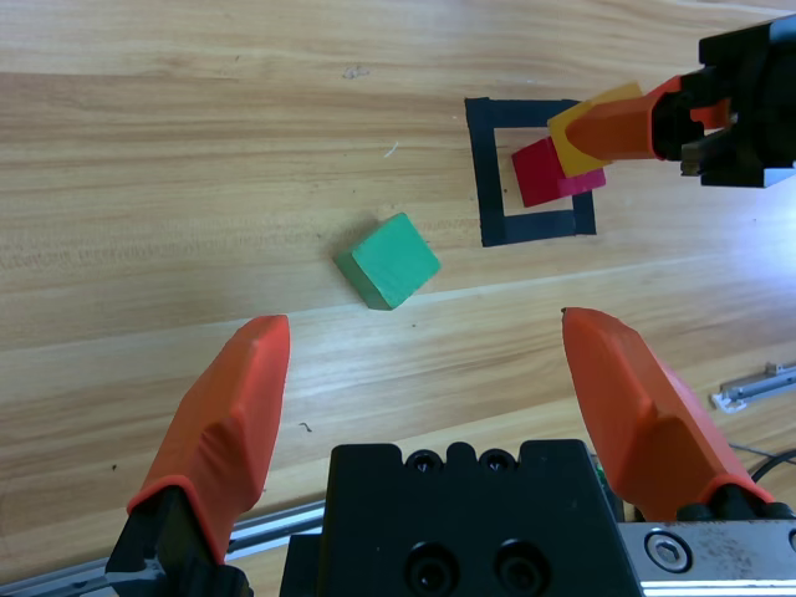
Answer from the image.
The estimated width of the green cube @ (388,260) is 0.052 meters.
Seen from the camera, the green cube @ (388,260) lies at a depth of 0.273 meters.
